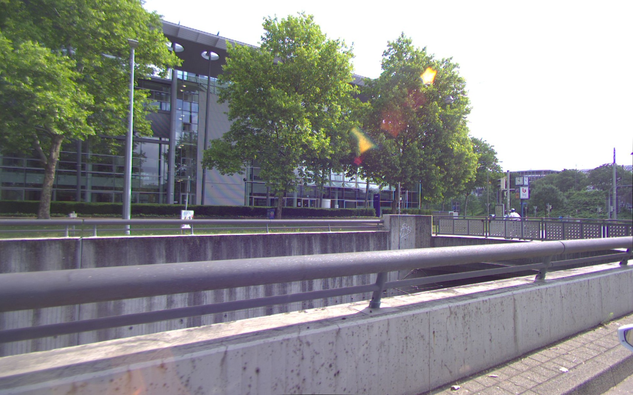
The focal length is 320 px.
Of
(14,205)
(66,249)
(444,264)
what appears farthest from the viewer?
(14,205)

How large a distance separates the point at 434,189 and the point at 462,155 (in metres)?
3.67

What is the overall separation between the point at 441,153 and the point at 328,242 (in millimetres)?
20571

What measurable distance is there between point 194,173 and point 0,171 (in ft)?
68.5

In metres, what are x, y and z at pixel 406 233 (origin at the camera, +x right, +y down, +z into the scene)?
(3.54, 1.29, 13.04)

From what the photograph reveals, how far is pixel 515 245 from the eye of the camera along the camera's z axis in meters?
12.3

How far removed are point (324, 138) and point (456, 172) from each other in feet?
48.5

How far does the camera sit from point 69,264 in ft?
24.6

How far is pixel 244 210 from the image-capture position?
105 feet

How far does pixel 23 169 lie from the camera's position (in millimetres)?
39473

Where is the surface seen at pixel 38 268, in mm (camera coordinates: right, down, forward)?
(-6241, 1455, 7210)

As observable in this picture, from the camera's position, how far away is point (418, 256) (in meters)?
13.4

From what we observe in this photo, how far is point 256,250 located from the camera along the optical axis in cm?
985

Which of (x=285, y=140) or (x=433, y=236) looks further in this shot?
(x=285, y=140)

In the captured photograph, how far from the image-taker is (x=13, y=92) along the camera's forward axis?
1357 centimetres

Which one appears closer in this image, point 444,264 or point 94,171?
point 444,264

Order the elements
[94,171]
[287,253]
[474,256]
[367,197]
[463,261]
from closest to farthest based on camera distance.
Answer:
[287,253] → [474,256] → [463,261] → [94,171] → [367,197]

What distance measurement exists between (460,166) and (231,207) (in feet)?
72.7

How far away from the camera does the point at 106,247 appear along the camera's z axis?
787 centimetres

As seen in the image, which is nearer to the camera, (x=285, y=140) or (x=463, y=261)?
(x=463, y=261)

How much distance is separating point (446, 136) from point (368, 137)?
7.57 meters

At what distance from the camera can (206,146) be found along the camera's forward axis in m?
41.3

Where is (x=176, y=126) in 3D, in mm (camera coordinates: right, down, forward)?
(-17944, -8943, 40967)
